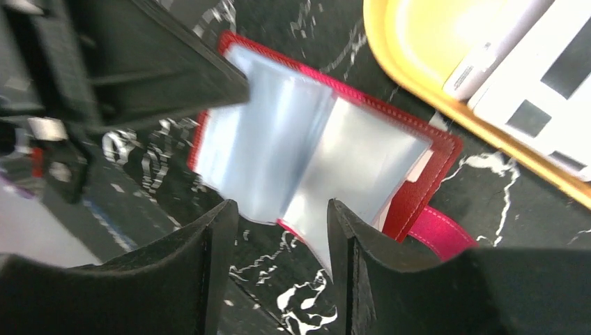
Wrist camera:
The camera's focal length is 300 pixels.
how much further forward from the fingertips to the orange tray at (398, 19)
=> about 3 inches
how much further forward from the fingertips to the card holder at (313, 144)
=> about 2 inches
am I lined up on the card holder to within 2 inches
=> yes
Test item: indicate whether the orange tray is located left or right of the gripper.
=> right
